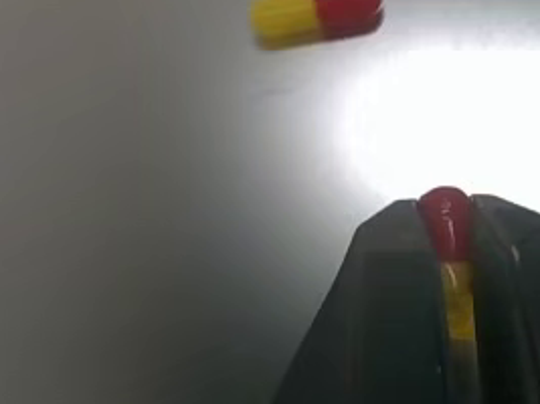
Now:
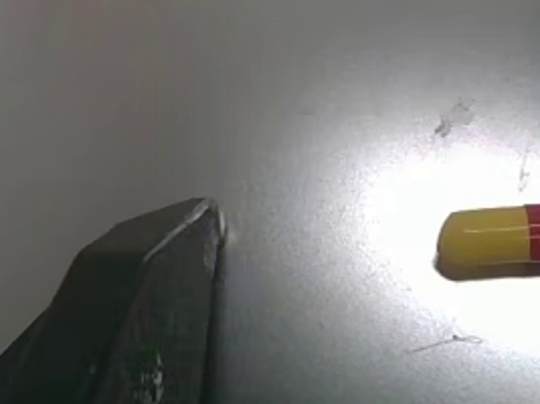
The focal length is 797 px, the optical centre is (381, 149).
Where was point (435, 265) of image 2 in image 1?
[254, 43]
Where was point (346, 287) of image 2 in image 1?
[186, 67]
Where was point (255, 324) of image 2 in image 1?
[118, 102]
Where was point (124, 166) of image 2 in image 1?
[5, 1]
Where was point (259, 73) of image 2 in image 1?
out of view
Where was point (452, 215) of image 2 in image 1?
out of view
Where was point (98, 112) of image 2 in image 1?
out of view
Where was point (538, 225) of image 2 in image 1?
out of view
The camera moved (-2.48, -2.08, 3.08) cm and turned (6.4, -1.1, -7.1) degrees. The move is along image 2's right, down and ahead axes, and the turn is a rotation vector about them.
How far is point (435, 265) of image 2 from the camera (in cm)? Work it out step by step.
Same point in image 1: (254, 43)
Lens distortion: small
Without the rotation = (254, 43) rotated by (-6.4, 1.1, 7.1) degrees = (279, 119)
Parallax in x = 279 − 435 = -156 px
Pixels from centre = 279 − 381 = -102 px
Depth = (focal length × move right − pixels from centre × move ahead) / parallax = (797 × (-2.48) − (-102) × 3.08) / (-156) = (-1976.56 − (-314.16)) / (-156) = -1662.4 / (-156) = 10.7 cm
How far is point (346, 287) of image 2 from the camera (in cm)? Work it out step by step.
Same point in image 1: (186, 67)
Lens distortion: small
Without the rotation = (186, 67) rotated by (-6.4, 1.1, 7.1) degrees = (209, 134)
Parallax in y = 134 − 287 = -153 px
Pixels from centre = 134 − 149 = -15 px
Depth = (focal length × move down − pixels from centre × move ahead) / parallax = (797 × (-2.08) − (-15) × 3.08) / (-153) = (-1657.76 − (-46.2)) / (-153) = -1611.56 / (-153) = 10.5 cm
